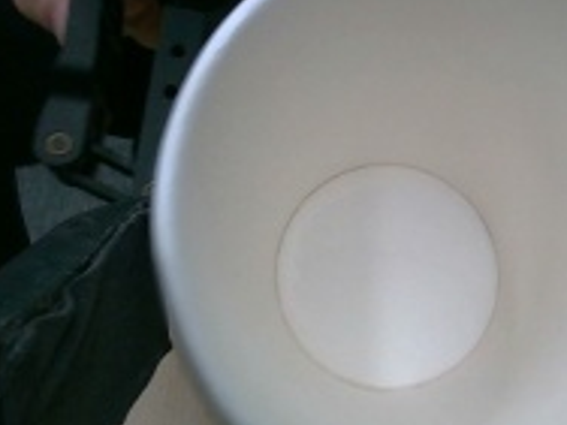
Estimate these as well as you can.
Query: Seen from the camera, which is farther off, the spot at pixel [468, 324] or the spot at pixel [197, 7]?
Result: the spot at pixel [197, 7]
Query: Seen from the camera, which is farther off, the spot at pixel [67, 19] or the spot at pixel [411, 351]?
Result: the spot at pixel [67, 19]
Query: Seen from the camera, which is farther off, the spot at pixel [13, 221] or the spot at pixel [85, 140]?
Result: the spot at pixel [13, 221]
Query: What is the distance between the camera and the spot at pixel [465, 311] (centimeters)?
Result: 12.0 cm or so.
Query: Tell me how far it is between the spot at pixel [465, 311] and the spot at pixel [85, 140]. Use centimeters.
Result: 8.9 cm or so.
